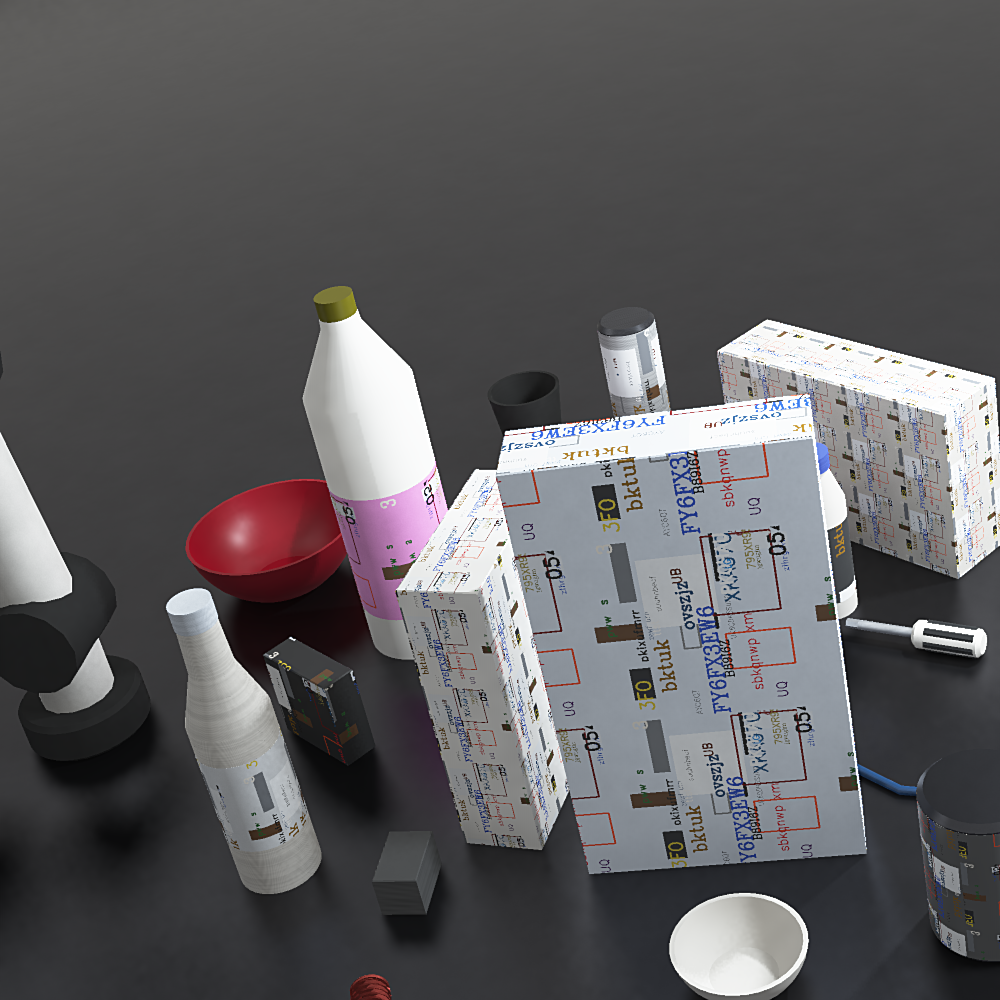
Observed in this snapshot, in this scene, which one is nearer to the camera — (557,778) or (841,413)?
(557,778)

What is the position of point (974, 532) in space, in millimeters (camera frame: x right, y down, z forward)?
(373, 26, 1403)

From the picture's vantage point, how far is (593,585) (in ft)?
3.541

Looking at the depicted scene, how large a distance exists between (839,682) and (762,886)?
159 mm

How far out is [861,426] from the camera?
140.5cm

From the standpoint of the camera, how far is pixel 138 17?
3582 millimetres

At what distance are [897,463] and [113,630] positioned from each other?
70.3cm

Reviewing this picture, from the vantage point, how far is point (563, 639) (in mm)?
1103

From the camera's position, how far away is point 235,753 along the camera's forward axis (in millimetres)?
1190

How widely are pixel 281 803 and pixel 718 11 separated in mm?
1942

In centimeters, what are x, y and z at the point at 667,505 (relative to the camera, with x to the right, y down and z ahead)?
(9.8, 0.3, 104.4)

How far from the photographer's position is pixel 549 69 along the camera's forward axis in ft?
9.002

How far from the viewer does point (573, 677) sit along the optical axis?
1118 millimetres

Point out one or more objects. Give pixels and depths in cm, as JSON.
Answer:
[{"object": "bottle", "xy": [242, 755], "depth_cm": 119.2}, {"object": "bowl", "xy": [739, 947], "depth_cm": 111.5}]

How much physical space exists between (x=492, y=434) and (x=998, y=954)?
84.0 centimetres

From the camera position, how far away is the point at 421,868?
120.0 cm

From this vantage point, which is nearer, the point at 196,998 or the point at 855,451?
the point at 196,998

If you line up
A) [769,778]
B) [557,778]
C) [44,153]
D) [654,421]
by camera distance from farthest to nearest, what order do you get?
[44,153], [557,778], [769,778], [654,421]
